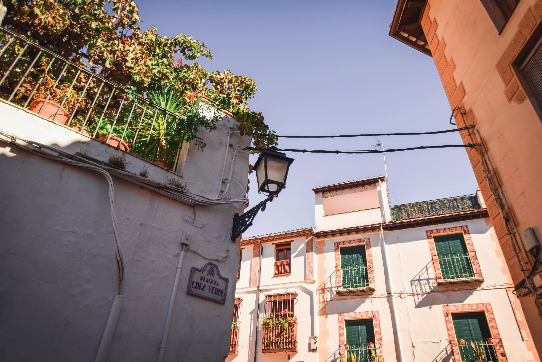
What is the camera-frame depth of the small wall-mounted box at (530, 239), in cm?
463.3
